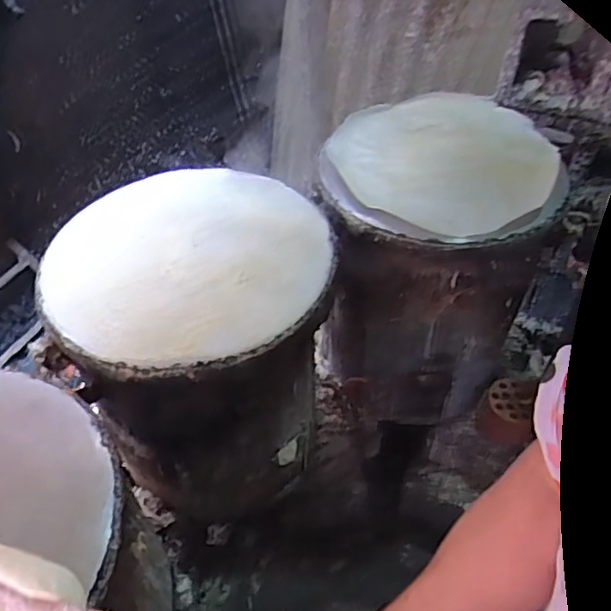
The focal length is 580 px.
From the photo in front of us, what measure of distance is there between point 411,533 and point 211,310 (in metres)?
0.90

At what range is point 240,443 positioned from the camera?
2.851ft

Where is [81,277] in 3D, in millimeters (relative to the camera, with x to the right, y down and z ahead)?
(-287, -36, 746)

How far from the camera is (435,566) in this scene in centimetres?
41.8

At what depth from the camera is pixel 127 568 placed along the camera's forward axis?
60.4cm

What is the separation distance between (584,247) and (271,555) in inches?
35.90

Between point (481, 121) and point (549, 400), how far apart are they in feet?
2.42

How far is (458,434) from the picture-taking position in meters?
1.16

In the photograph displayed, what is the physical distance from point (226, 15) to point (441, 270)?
3.566ft

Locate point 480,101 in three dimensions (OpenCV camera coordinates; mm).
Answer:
(321, -375, 1069)

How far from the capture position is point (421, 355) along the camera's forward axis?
1.00 metres

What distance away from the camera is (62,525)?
53.3cm

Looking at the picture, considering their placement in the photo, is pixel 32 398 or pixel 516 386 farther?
pixel 516 386

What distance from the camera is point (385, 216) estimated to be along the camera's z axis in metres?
0.83

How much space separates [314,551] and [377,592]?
15.9 centimetres

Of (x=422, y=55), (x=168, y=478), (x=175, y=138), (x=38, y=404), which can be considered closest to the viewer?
(x=38, y=404)

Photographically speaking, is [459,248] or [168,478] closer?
[459,248]

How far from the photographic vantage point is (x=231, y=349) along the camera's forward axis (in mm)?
670

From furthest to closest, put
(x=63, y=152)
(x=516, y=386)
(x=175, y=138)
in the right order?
(x=175, y=138) → (x=63, y=152) → (x=516, y=386)

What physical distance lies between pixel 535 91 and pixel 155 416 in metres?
0.98

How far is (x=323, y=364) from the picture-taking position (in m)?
1.19

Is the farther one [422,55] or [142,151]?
[142,151]

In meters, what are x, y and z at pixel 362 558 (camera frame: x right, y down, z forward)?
(0.128, 0.565, 1.305)
